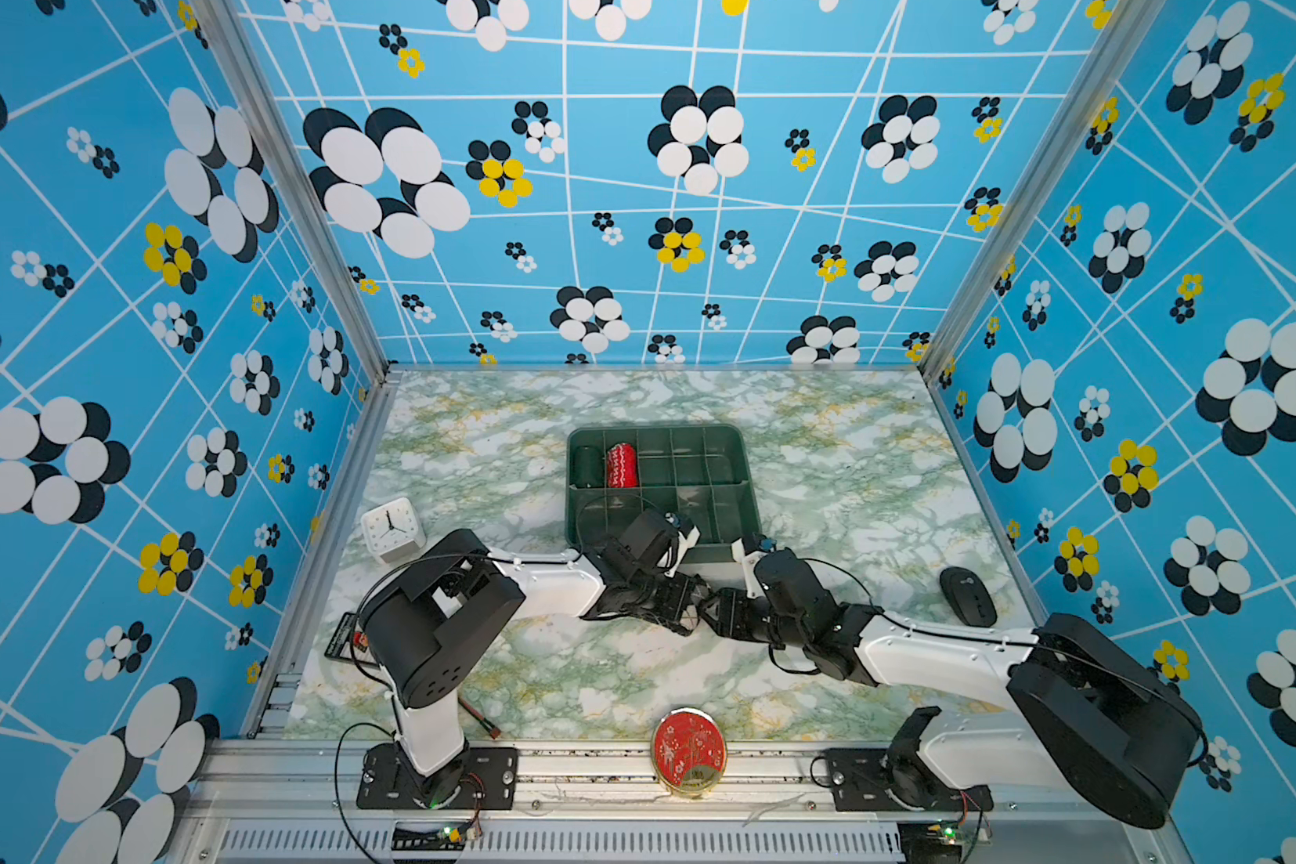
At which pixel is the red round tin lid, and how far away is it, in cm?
(691, 747), 74.5 cm
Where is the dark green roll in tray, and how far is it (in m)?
(587, 463), 1.007 m
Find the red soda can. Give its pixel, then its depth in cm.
(622, 460), 100.6 cm
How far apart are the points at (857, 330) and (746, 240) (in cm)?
33.3
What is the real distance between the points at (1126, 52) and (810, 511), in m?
0.775
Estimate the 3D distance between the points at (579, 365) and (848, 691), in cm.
78.9
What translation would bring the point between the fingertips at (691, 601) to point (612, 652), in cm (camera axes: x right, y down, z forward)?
-12.1, 6.3, -3.7
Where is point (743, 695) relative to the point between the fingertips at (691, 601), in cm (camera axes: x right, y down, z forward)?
6.5, 11.0, -7.5
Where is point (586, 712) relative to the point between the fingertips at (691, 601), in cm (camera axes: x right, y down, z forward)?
-15.7, 12.8, -8.7
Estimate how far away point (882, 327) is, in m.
1.185
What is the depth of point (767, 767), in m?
0.777
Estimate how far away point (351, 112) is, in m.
0.862
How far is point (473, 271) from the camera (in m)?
1.088
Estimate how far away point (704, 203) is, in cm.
98.8
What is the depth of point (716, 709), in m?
0.809
